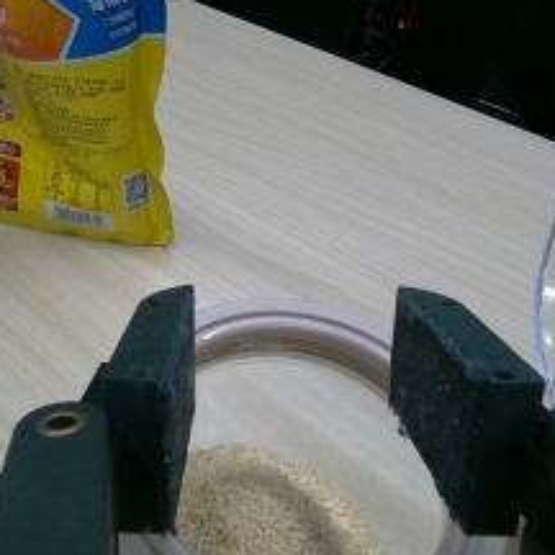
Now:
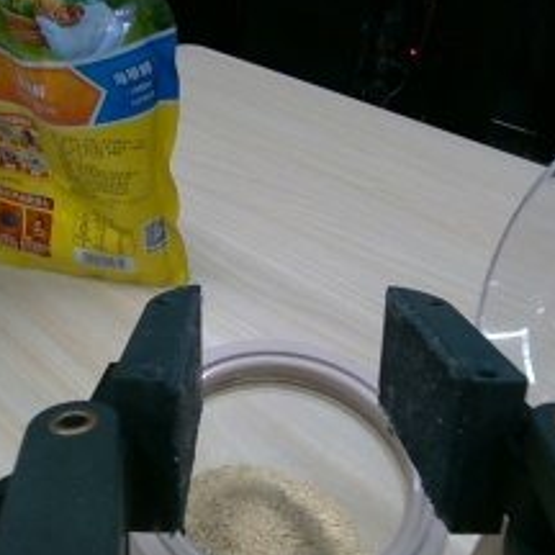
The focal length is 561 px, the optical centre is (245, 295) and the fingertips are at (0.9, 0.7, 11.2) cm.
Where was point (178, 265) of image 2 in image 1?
[162, 224]
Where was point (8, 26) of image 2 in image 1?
out of view
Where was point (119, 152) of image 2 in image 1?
[95, 94]
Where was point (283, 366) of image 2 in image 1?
[285, 328]
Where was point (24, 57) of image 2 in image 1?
out of view
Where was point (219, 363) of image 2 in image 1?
[215, 326]
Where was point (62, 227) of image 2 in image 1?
[31, 177]
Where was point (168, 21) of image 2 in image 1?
out of view
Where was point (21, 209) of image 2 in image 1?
out of view
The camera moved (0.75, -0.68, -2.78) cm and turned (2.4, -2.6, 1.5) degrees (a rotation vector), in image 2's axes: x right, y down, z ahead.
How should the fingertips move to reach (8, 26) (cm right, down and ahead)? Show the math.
Match in image 1: out of view, so can't triangulate
Estimated depth: about 23.5 cm
Right of the camera: about -10.0 cm
Down from the camera: about -11.4 cm
From the fingertips = (right, down, depth) - fingertips = (-10.0, -11.4, 23.5) - (0.9, 0.7, 11.2) = (-10.9, -12.1, 12.3) cm
Between the fingers? no
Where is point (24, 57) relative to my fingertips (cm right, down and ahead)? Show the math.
Match in image 1: out of view, so can't triangulate
Estimated depth: about 24.1 cm
Right of the camera = (x - centre x) * depth / focal length = (24 - 245) * 24.1 / 561 = -9.5 cm
Down from the camera = (y - centre y) * depth / focal length = (57 - 295) * 24.1 / 561 = -10.2 cm
From the fingertips = (right, down, depth) - fingertips = (-9.5, -10.2, 24.1) - (0.9, 0.7, 11.2) = (-10.4, -10.9, 12.9) cm
Between the fingers? no
